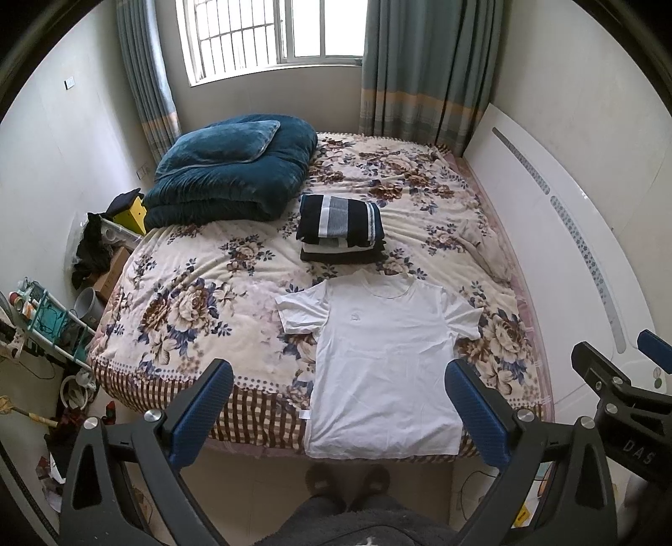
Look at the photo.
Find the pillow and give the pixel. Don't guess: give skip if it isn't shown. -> (222, 145)
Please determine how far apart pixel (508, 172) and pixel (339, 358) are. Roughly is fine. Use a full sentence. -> Pixel (339, 358) lies at a distance from pixel (508, 172) of about 128 cm.
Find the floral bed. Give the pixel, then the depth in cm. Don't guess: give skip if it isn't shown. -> (202, 303), 82 cm
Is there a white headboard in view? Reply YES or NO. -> YES.
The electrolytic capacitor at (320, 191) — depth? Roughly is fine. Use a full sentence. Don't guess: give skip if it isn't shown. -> skip
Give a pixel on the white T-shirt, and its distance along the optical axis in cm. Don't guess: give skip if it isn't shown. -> (382, 361), 73 cm
